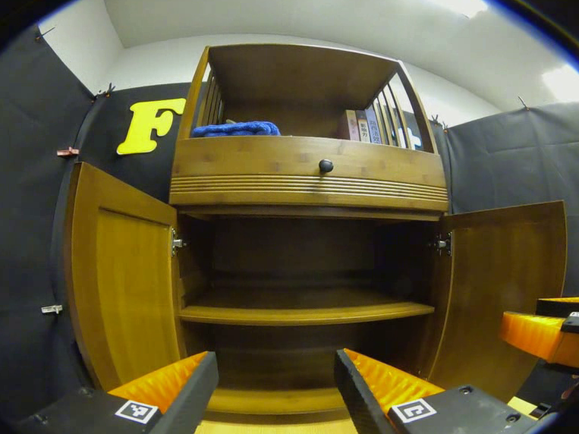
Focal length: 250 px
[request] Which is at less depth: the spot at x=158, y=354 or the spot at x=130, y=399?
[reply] The spot at x=130, y=399.
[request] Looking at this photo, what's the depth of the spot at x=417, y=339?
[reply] 45.6 centimetres.
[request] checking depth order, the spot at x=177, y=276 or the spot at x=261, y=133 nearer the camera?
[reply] The spot at x=177, y=276.
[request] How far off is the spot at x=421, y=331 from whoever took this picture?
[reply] 45.1 centimetres.
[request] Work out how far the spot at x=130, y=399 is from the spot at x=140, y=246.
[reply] 23.6 centimetres.
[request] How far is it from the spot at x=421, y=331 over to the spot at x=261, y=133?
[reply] 62.7 centimetres.
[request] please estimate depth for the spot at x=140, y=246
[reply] 25.8 centimetres.
